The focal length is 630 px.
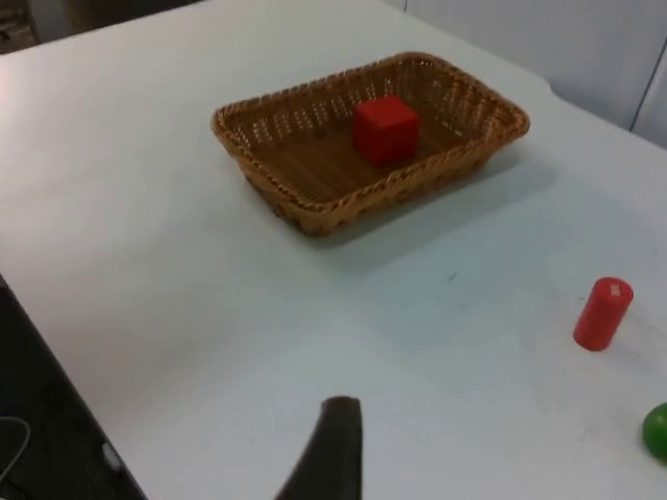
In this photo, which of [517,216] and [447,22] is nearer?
[517,216]

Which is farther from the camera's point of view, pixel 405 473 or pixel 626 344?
pixel 626 344

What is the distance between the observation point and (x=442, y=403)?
477mm

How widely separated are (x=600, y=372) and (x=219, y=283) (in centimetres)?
32.2

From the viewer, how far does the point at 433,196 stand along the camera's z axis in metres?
0.661

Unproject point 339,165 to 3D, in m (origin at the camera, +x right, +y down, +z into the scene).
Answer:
(0.007, -0.109, 0.668)

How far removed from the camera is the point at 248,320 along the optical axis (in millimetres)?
528

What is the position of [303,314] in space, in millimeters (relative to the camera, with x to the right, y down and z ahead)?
(-24, 39, 535)

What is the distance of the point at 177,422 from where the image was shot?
0.456m

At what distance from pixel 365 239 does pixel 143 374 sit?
0.789ft

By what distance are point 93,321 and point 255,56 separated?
1.614ft

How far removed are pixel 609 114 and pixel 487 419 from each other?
0.515 m

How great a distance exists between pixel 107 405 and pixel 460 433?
10.04 inches

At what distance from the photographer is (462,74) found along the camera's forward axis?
0.713m

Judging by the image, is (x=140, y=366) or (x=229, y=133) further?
(x=229, y=133)

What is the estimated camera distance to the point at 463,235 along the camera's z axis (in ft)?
2.029

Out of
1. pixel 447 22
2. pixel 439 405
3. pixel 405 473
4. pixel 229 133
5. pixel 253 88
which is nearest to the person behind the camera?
pixel 405 473

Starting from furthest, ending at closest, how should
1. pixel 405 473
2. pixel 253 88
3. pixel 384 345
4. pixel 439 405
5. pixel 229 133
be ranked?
pixel 253 88, pixel 229 133, pixel 384 345, pixel 439 405, pixel 405 473

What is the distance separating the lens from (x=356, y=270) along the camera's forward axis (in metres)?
0.576

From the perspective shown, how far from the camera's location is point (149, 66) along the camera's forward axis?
0.836 m

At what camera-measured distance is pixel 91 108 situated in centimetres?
75.4

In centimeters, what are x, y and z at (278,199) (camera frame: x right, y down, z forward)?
(-4.7, -6.1, 56.0)

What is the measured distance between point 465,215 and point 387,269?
0.118 meters
